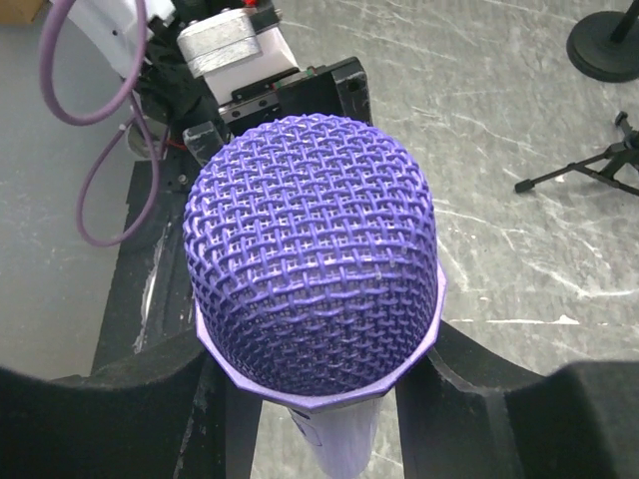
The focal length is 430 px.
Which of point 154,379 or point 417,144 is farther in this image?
point 417,144

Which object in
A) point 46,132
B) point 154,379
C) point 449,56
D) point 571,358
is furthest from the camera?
point 46,132

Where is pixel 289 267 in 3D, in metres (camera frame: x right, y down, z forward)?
(-0.004, 0.004, 0.062)

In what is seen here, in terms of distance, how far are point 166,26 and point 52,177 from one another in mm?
370

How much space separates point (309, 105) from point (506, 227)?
0.32 m

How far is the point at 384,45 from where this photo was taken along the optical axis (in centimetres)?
63.4

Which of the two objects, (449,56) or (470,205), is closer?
(470,205)

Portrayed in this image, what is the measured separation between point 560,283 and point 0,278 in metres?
0.69

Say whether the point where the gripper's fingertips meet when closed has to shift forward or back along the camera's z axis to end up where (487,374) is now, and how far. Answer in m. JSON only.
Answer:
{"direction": "back", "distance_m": 0.080}

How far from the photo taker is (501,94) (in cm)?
57.6

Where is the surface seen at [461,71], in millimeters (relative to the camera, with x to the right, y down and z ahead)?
(201, -238, 599)

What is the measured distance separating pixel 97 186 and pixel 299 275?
2.064 ft

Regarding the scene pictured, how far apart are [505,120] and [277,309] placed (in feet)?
1.92

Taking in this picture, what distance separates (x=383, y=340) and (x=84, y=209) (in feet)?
2.05

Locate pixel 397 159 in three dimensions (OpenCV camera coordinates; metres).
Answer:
(0.013, -0.013, 0.071)

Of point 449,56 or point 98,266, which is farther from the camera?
point 449,56

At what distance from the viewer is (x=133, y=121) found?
2.077 feet

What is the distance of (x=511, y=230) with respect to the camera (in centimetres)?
50.8

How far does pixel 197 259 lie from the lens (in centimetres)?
6.8

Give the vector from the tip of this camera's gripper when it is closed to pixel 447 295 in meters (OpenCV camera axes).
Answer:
(0.144, 0.047, 0.342)

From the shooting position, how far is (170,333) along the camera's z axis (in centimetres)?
52.0

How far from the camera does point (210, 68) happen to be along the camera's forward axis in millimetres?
247

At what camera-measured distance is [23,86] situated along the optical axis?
0.70m

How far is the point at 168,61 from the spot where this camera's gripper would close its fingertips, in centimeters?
33.2

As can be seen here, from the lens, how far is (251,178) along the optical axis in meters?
0.07

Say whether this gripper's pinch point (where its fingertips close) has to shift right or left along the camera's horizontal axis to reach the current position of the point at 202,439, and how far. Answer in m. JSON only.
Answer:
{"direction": "left", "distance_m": 0.024}

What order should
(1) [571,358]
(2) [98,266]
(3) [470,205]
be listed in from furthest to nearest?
(2) [98,266] > (3) [470,205] > (1) [571,358]
